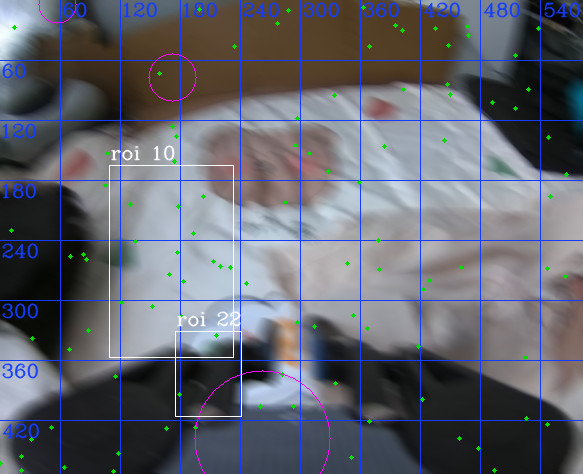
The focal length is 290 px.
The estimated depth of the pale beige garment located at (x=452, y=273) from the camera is 204mm.
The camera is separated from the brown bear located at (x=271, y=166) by 396mm.
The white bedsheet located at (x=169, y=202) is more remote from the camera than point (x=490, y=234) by 128mm.
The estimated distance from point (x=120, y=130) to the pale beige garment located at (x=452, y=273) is 642mm.
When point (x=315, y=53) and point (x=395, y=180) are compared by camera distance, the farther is point (x=315, y=53).
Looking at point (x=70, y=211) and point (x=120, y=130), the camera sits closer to point (x=70, y=211).
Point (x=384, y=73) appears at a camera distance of 550mm.
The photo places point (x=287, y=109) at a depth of 499mm.
